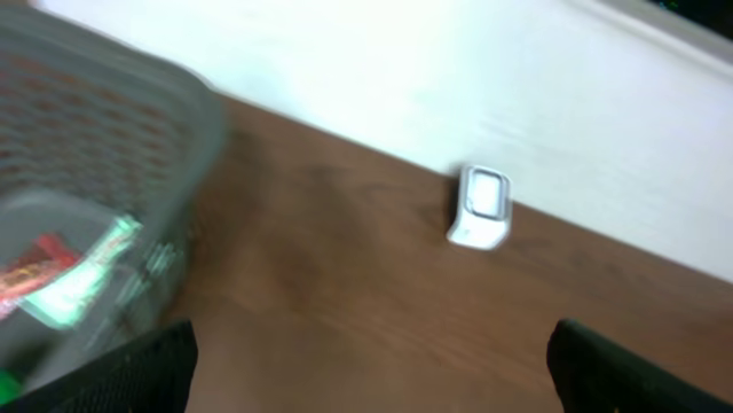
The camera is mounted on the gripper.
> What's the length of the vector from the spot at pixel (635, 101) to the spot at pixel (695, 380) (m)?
0.515
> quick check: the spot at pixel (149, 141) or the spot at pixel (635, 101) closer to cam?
spot at pixel (149, 141)
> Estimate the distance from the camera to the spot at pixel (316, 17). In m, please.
0.525
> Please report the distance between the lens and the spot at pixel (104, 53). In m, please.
0.298
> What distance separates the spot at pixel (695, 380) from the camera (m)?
0.656
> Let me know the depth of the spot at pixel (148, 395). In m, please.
0.081
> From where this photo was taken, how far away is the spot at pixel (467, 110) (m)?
0.598
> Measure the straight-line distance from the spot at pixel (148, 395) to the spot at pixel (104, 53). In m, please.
0.319
